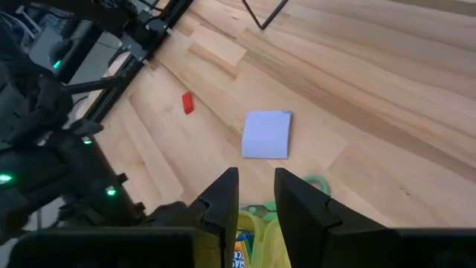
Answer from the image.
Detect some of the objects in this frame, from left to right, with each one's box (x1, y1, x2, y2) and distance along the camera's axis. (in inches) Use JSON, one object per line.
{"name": "red block", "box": [182, 92, 194, 115], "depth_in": 20.4}
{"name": "yellow container", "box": [238, 211, 291, 268], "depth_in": 11.7}
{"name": "green scissors", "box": [240, 175, 329, 221], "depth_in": 13.0}

